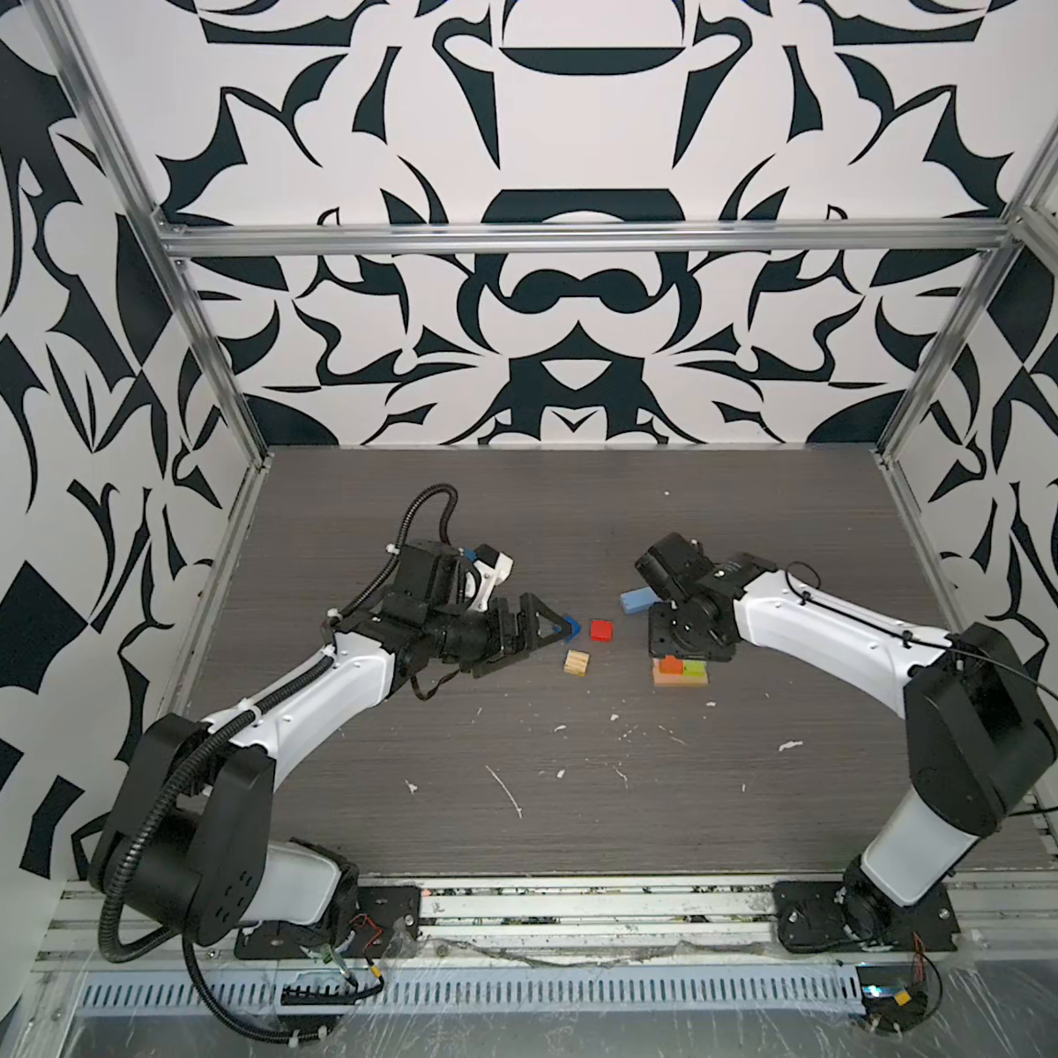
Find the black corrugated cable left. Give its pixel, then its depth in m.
(319, 659), 0.571 m
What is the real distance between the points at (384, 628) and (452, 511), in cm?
17.7
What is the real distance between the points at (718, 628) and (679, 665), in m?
0.289
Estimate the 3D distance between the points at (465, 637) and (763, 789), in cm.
43.9
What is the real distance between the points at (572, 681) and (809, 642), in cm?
43.6
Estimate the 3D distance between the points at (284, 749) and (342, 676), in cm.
8.5
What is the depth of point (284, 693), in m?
0.506
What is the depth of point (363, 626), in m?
0.648
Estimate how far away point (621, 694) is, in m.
0.937
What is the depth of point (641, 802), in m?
0.841
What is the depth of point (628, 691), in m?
0.935
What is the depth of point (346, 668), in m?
0.576
